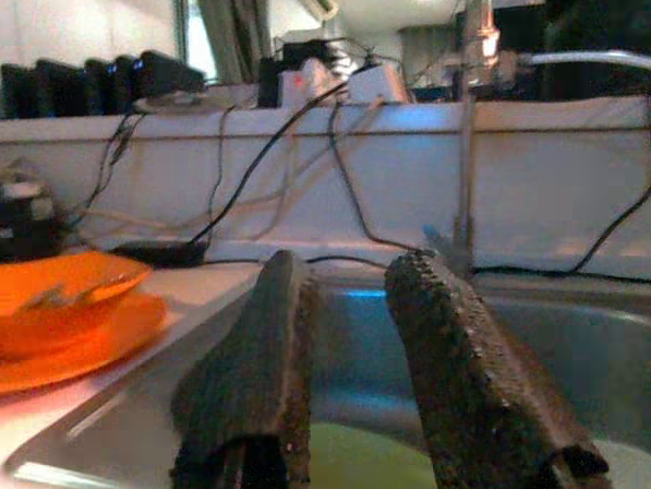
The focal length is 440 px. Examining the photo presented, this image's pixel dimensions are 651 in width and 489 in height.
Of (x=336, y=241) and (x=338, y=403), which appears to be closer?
(x=338, y=403)

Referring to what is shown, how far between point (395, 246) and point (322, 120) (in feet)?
0.673

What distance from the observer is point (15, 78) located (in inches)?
31.57

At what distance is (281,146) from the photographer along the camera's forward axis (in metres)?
0.636

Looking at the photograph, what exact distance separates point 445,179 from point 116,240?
1.813 ft

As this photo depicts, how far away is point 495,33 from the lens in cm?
35.1

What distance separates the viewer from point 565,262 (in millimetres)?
578

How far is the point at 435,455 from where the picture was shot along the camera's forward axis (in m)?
0.074

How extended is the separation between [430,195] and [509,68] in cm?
27.1

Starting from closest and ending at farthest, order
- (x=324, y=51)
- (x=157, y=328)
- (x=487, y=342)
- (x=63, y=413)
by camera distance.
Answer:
(x=487, y=342) → (x=63, y=413) → (x=157, y=328) → (x=324, y=51)

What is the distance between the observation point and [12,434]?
28.3 centimetres

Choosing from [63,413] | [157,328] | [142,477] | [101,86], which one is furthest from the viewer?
[101,86]

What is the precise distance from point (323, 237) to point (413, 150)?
0.186m

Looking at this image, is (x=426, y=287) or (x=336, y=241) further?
(x=336, y=241)

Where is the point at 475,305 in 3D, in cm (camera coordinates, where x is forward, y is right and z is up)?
(7.5, 2.6, -1.0)

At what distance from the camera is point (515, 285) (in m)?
0.558

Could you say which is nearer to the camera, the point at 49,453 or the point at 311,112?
the point at 49,453

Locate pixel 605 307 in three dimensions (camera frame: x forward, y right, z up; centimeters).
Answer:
(48.5, 31.3, -7.0)

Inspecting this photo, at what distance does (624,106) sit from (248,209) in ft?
1.687

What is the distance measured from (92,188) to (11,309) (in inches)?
14.62

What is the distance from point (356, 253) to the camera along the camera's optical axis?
0.647 m

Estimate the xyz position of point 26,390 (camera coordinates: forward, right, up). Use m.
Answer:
(0.336, -0.228, -0.111)

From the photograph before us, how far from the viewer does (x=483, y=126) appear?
1.809 feet
